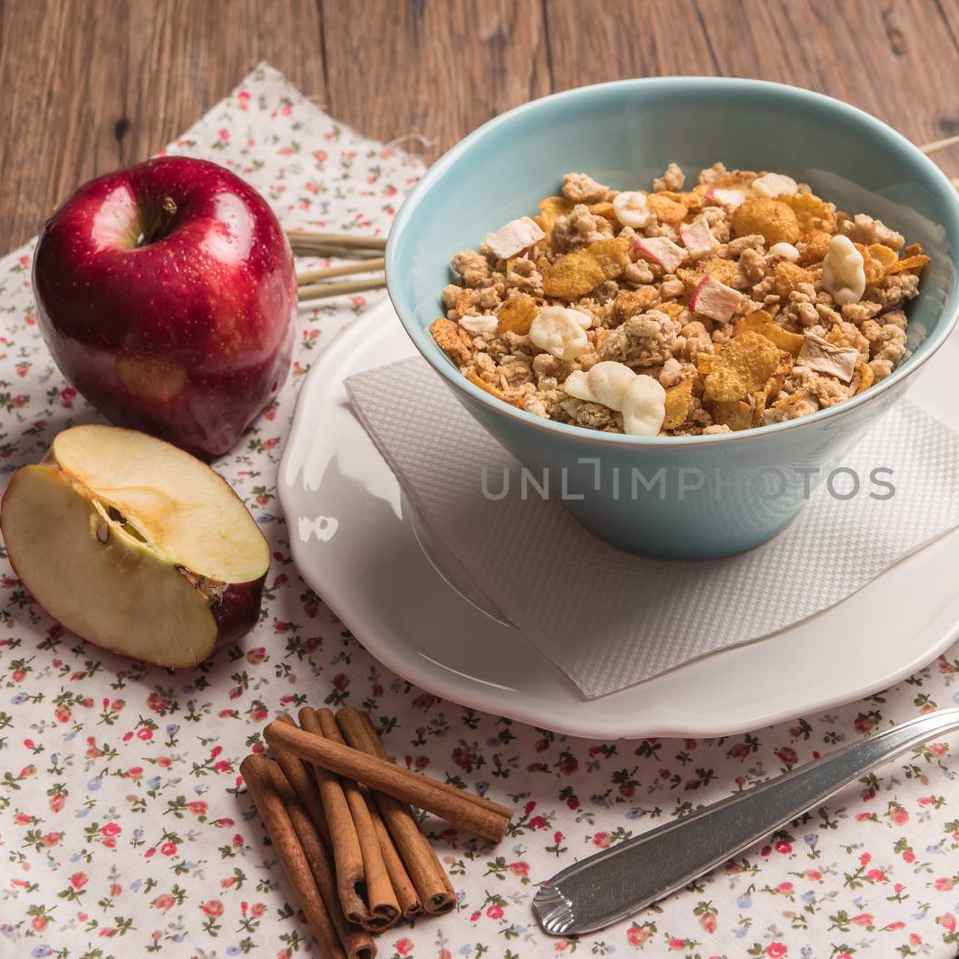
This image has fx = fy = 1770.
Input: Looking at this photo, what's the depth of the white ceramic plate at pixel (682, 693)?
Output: Around 0.439 metres.
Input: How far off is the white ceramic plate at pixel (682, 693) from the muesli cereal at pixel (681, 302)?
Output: Around 0.100 metres.
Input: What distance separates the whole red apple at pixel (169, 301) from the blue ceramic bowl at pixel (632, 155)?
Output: Around 0.134 metres.
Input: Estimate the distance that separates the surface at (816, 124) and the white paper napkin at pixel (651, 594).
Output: Around 0.136 metres.
